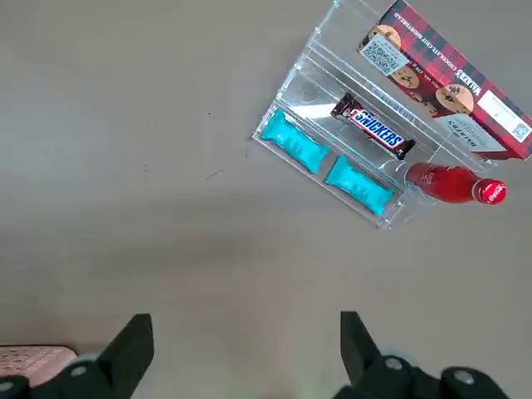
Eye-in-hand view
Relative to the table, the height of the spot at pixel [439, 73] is 0.238m.
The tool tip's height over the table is 0.472m.
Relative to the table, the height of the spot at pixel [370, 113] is 0.101m.
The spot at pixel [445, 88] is 0.238m above the table.
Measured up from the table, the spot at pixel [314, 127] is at 0.017m.
